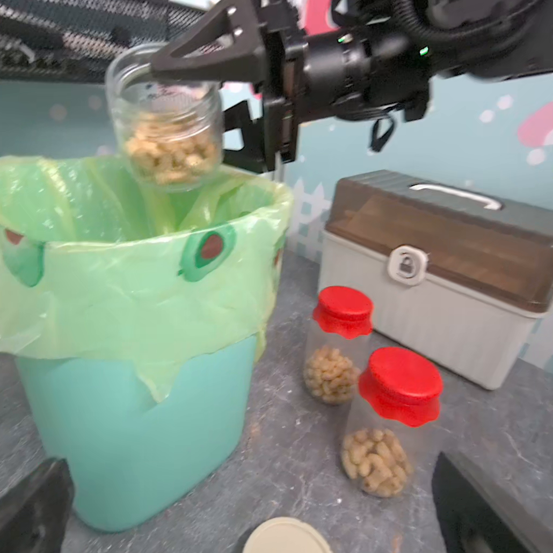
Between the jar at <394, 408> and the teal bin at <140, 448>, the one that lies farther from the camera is the jar.
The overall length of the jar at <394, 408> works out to 0.14 metres.
